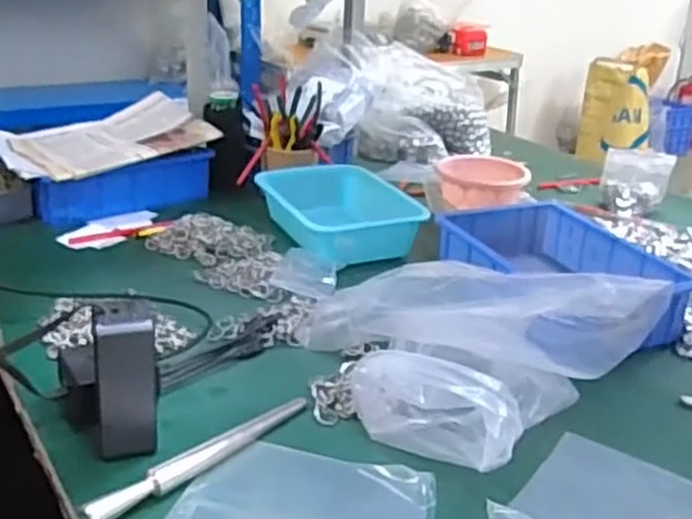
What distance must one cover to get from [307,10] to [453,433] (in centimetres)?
54.5

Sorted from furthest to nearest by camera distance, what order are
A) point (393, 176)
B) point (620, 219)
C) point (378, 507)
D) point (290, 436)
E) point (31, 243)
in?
point (393, 176)
point (620, 219)
point (31, 243)
point (290, 436)
point (378, 507)

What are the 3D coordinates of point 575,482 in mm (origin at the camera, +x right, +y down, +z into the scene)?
(201, 196, 684)

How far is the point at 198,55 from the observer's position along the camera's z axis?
134.3 cm

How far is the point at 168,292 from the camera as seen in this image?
976 mm

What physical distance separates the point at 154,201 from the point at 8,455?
1.651ft

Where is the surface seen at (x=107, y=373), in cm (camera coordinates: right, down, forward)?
(-19.8, 9.4, 64.0)

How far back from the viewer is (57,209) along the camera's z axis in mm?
1146

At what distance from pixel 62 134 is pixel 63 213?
182 mm

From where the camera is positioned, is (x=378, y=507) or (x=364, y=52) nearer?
(x=378, y=507)

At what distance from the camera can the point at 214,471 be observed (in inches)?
26.37

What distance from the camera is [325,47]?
147.8cm

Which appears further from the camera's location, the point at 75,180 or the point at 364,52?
the point at 364,52

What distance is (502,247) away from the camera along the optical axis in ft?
3.725

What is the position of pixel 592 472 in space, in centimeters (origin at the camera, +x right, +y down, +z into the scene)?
(22.2, 19.1, 70.2)

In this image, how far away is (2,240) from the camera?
112.3cm

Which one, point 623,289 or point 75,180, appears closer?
point 623,289

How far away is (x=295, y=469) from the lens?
0.677 metres

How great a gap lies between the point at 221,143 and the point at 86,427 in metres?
0.655

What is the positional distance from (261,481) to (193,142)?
0.725 meters

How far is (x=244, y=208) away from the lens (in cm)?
128.4

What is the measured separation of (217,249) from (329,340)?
30.2 centimetres

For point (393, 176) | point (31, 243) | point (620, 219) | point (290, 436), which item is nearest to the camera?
point (290, 436)
